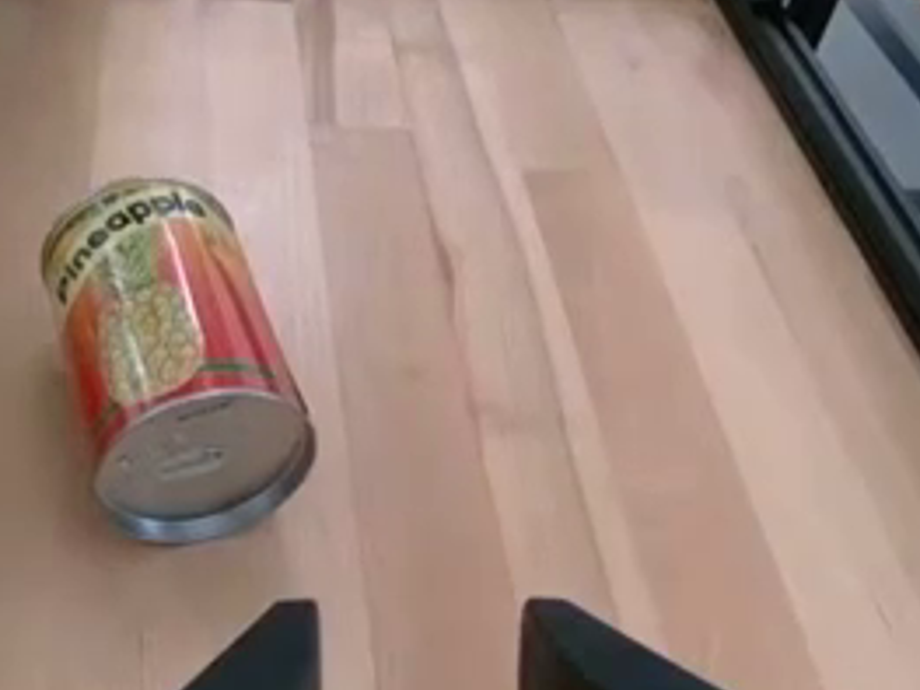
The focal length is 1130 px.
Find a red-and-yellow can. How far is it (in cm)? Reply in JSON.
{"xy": [176, 366], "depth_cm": 31.7}
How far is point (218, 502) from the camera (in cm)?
35.1
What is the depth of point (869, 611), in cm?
37.1
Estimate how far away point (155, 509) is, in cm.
34.4
